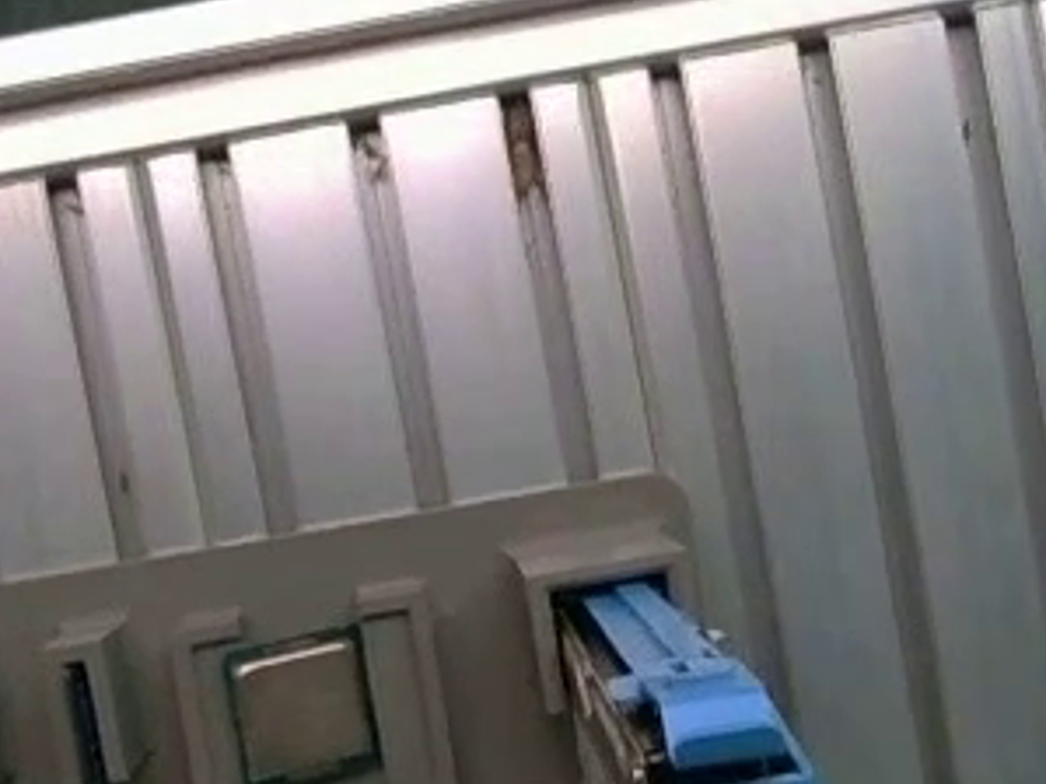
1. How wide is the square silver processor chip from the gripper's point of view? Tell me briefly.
Approximately 3.4 cm.
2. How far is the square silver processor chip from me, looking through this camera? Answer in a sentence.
The depth is 34.9 cm.
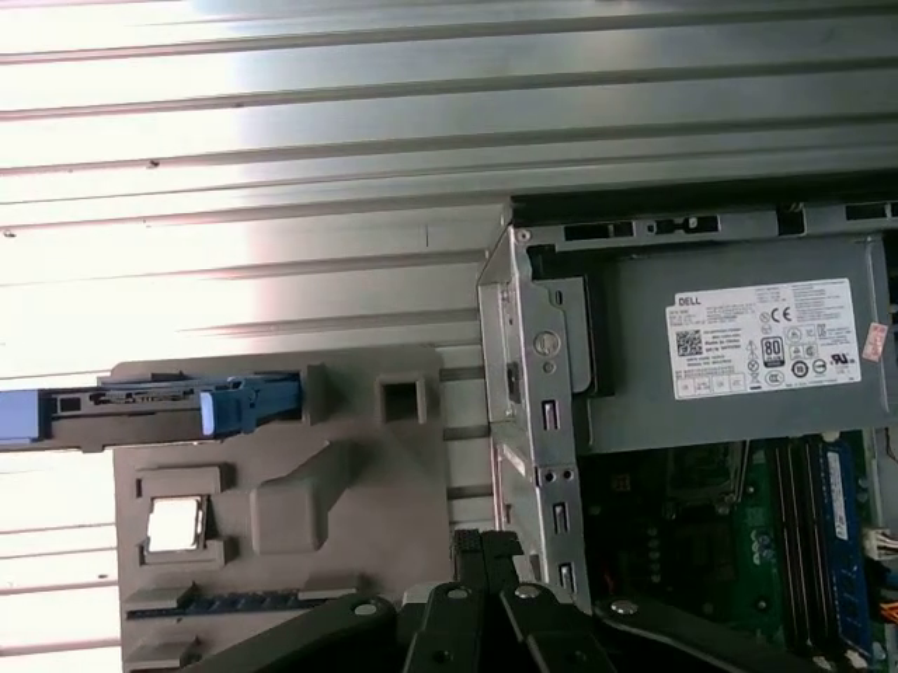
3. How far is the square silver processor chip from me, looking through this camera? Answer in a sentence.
The depth is 35.3 cm.
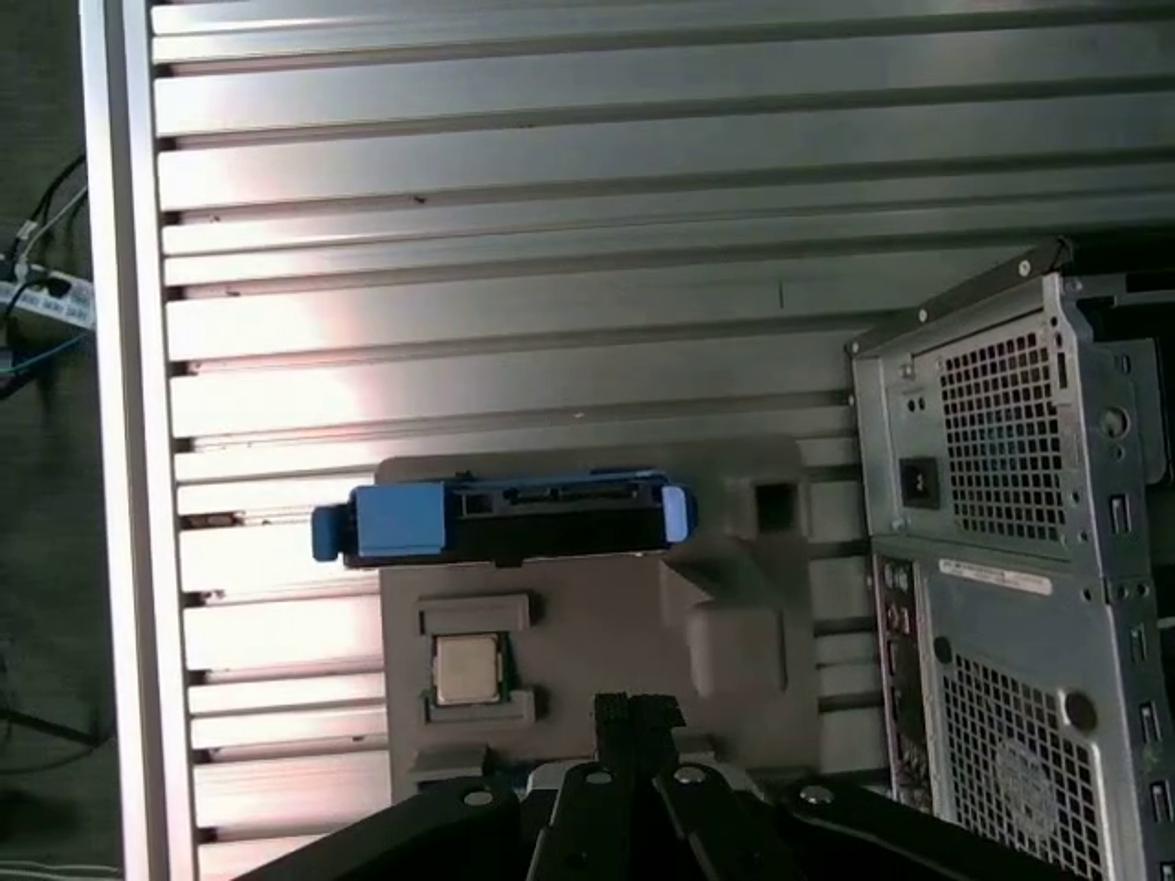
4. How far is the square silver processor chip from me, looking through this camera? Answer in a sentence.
The depth is 35.8 cm.
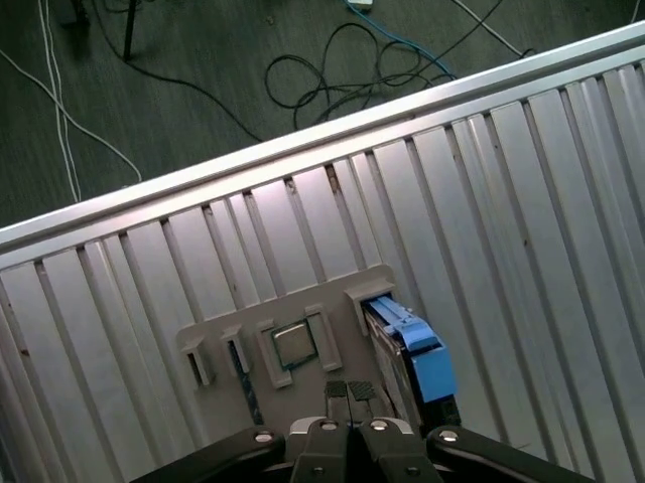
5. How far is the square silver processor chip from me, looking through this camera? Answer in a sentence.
The depth is 35.8 cm.
